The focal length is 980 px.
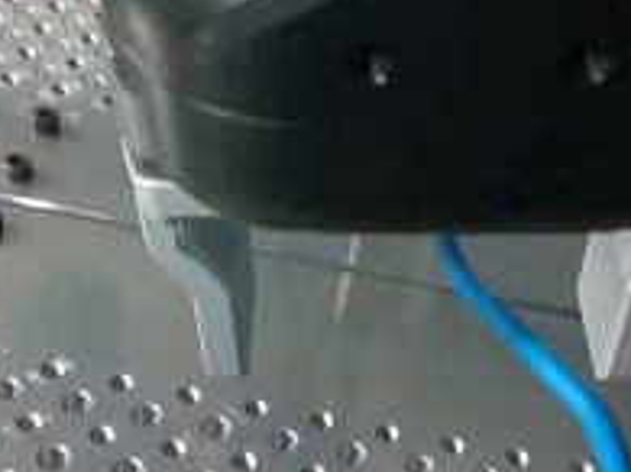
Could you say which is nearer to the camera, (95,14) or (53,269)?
(53,269)

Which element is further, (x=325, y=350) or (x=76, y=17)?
(x=76, y=17)

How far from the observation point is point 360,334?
0.318m

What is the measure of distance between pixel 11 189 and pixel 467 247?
0.536 feet

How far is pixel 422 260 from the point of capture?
1.154ft

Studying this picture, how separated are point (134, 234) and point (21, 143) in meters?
0.062

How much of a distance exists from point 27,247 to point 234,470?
10.9 centimetres

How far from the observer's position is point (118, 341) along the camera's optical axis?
11.79 inches

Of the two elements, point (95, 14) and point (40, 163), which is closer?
point (40, 163)

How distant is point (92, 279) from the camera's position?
317mm

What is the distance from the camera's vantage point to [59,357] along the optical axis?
0.953 feet

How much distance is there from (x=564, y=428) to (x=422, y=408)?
0.045 metres

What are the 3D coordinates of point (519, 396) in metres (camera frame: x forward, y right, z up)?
(0.308, 0.065, -0.051)

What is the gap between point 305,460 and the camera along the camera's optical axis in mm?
276

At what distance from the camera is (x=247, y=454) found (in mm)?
275

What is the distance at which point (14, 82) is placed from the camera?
0.393m

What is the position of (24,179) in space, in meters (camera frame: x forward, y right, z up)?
(0.349, -0.101, 0.019)
